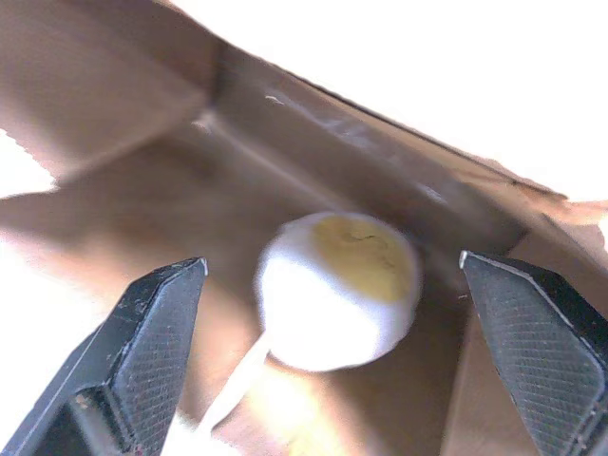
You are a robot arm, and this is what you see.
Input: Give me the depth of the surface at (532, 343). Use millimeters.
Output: ~73 mm
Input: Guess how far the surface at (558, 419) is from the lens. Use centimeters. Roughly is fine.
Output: ~7 cm
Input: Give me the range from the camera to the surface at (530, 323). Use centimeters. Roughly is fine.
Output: ~7 cm
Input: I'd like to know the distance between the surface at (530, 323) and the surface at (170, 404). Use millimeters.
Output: ~75 mm
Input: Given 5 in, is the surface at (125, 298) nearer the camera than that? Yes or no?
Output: yes
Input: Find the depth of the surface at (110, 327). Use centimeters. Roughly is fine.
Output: ~7 cm
